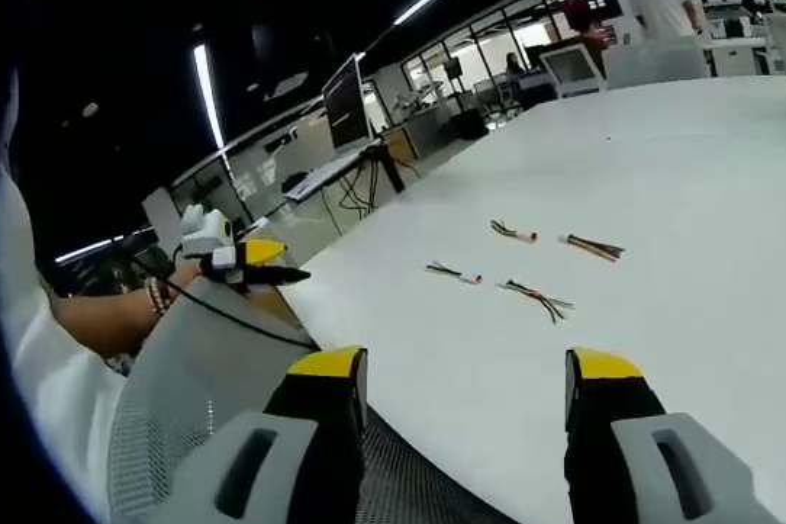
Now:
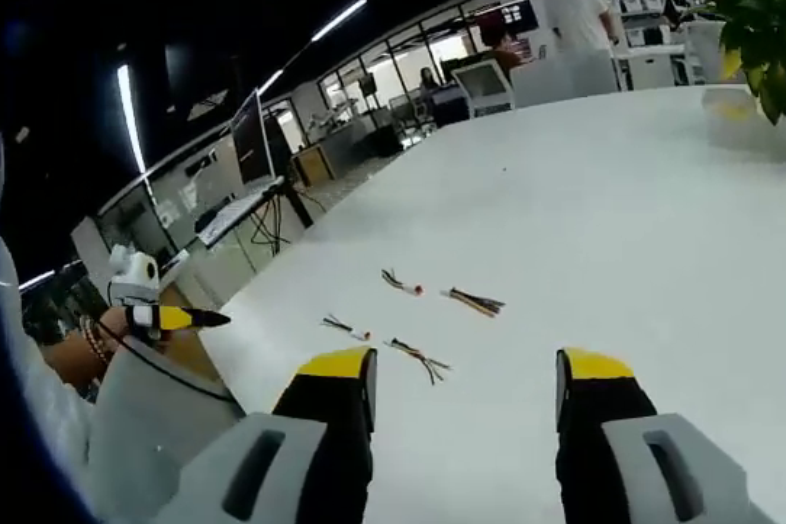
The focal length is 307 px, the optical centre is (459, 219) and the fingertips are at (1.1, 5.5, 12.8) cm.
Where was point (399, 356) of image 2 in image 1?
[515, 297]
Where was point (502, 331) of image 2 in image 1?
[623, 275]
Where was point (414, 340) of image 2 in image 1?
[531, 282]
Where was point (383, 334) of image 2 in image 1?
[497, 277]
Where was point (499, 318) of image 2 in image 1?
[620, 263]
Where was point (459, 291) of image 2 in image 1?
[577, 237]
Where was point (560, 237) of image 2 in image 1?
[669, 195]
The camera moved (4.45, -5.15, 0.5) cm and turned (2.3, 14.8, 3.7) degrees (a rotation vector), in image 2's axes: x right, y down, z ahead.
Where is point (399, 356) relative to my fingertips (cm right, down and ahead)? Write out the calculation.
Same point in image 1: (515, 297)
Lens distortion: too large to triangulate
Depth ≈ 28.3 cm
Right of the camera ≈ -6.0 cm
Down from the camera ≈ 13.8 cm
Offset = (right, down, depth) - fingertips = (-6.0, 13.8, 28.3) - (1.1, 5.5, 12.8) = (-7.1, 8.3, 15.5) cm
Is that point where the fingertips would close? no
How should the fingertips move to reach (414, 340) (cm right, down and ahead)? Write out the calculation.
Same point in image 1: (531, 282)
Lens distortion: too large to triangulate
Depth ≈ 29.7 cm
Right of the camera ≈ -4.7 cm
Down from the camera ≈ 12.5 cm
Offset = (right, down, depth) - fingertips = (-4.7, 12.5, 29.7) - (1.1, 5.5, 12.8) = (-5.8, 7.0, 16.9) cm
Is that point where the fingertips would close? no
